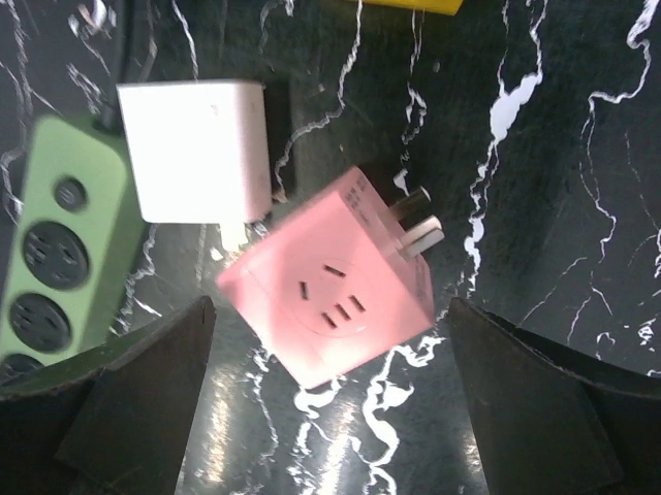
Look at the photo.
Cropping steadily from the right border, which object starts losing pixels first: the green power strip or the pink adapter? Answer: The pink adapter
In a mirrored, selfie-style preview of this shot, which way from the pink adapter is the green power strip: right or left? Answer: Right
